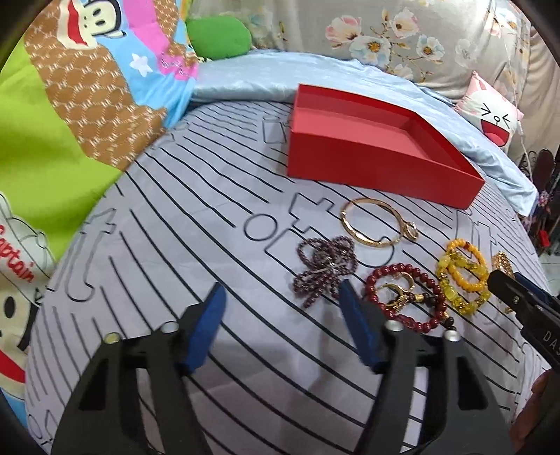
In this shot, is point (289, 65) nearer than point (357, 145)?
No

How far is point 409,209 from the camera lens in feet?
0.629

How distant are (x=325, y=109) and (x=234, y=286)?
0.356 meters

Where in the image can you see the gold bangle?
[376,224]

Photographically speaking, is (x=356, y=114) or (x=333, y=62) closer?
(x=356, y=114)

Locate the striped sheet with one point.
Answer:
[210,245]

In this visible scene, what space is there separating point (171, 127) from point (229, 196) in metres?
0.223

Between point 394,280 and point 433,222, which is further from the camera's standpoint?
point 433,222

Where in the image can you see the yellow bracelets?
(462, 276)

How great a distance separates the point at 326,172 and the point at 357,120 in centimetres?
22.7

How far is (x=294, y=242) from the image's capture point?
157mm

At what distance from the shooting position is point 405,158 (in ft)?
0.556

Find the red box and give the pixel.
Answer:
[368,164]

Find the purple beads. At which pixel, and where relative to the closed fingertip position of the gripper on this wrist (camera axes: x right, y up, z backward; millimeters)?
(324,267), offset (30, 8, -11)

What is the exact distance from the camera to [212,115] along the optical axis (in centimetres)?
31.3

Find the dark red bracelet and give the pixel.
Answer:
(405, 300)

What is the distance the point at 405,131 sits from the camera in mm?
351

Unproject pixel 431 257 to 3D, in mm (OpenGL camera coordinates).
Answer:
(133, -27, -154)

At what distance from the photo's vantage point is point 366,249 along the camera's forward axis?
157 millimetres

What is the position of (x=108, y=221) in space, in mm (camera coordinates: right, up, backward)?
(-159, 6, -152)

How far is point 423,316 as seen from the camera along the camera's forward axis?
0.396 feet

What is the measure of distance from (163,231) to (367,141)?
29.0 centimetres

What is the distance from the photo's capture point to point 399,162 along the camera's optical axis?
6.88 inches
